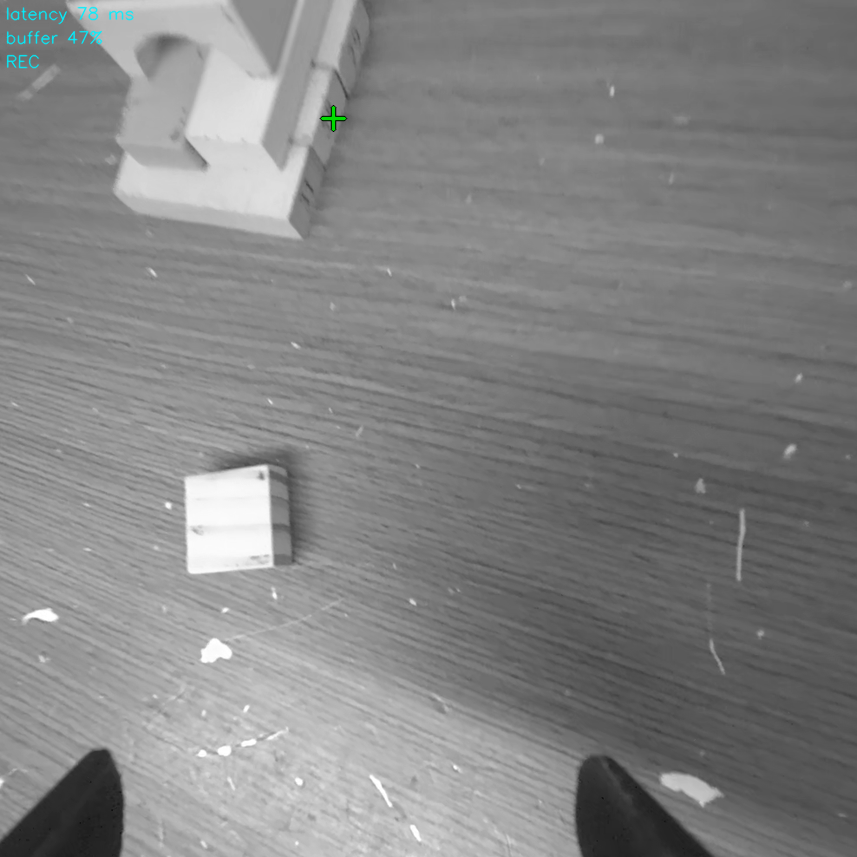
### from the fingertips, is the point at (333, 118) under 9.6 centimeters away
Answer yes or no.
No.

